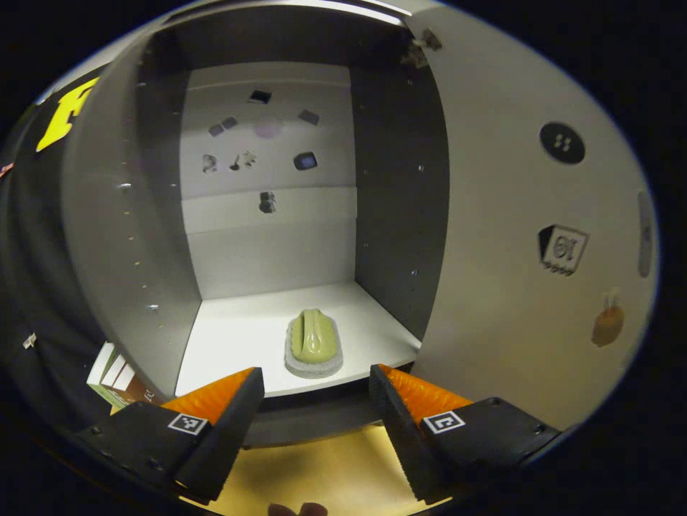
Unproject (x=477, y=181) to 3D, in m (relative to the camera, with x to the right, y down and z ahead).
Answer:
(0.136, -0.085, 0.188)

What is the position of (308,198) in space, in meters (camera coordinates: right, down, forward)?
(-0.069, -0.138, 0.453)

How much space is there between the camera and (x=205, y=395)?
8.4cm

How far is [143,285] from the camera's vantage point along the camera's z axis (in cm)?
18.7

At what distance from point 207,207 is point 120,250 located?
10.04 inches

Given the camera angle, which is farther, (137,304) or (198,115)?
(198,115)

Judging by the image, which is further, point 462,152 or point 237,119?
point 237,119

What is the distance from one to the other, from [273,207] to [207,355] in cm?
33.0

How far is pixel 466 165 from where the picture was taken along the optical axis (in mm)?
194

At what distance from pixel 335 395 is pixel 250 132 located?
2.100ft

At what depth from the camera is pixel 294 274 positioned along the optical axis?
0.49 m

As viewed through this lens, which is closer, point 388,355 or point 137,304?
point 137,304

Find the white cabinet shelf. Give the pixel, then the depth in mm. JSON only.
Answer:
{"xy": [230, 337], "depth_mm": 318}

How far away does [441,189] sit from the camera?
0.25 metres

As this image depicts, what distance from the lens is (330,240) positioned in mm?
501

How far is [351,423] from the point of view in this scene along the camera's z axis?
0.33 m

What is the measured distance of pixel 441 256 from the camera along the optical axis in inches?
10.59

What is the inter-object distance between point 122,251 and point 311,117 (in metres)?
0.45
